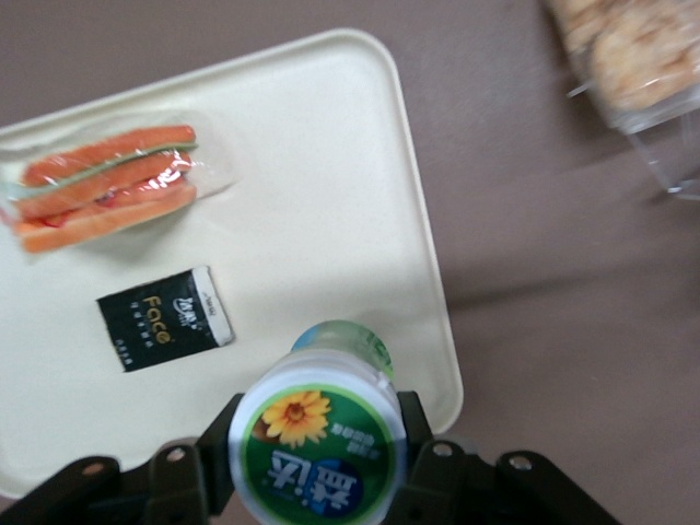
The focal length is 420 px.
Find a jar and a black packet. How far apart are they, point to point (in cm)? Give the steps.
Jar: at (321, 439), depth ≈ 12.3 cm
Black packet: at (164, 318), depth ≈ 27.0 cm
Offset across the image ≈ 11.3 cm
Depth offset = 27.0 - 12.3 = 14.7 cm
Straight-line distance = sqrt(offset across the image^2 + depth offset^2) = sqrt(11.3^2 + 14.7^2) = 18.5 cm
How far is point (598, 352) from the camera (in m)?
0.27
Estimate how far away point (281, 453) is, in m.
0.12
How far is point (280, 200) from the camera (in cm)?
28.0
